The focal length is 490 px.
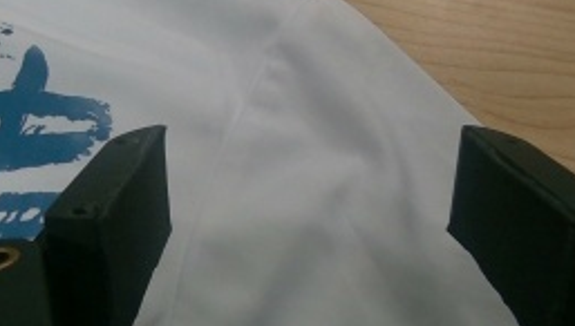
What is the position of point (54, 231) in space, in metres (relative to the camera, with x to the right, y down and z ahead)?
(-0.032, 0.009, 0.066)

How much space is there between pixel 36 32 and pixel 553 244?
154 mm

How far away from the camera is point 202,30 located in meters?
0.151

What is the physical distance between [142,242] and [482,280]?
0.080m

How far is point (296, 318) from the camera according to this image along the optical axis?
0.116m

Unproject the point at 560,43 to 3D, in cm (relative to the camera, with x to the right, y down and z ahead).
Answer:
(8.4, -3.7, 15.0)

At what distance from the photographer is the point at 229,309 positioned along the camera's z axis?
0.385 ft

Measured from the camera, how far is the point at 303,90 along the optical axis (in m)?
0.144

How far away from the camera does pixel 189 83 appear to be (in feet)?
0.461

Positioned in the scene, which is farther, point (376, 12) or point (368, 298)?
point (376, 12)

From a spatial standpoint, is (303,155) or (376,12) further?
(376,12)

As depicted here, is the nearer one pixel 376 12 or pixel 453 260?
pixel 453 260

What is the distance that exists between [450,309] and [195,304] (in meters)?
0.060

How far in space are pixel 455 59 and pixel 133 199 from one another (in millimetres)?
110

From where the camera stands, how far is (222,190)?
0.426 ft

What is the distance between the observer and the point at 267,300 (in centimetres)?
11.8

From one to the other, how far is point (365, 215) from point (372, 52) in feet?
0.173

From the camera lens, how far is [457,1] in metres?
0.158

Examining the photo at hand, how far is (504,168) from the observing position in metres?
0.081

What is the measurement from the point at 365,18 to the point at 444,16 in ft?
0.083

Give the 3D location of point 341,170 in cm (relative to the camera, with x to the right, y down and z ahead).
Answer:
(1.4, 0.2, 13.2)
